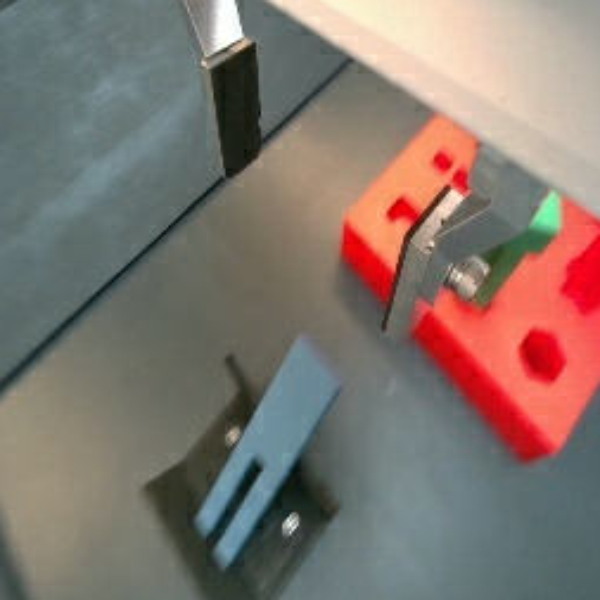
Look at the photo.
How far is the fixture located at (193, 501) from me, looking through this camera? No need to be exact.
0.31 m.
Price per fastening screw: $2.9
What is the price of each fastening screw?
$2.9 per screw
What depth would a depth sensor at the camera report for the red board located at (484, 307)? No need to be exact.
0.32 m.
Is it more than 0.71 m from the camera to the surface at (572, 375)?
No.
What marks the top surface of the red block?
It has several cut-out holes of different shapes.
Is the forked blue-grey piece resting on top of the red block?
No, it is apart from the red block, over a dark plate.
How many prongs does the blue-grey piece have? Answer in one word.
Two
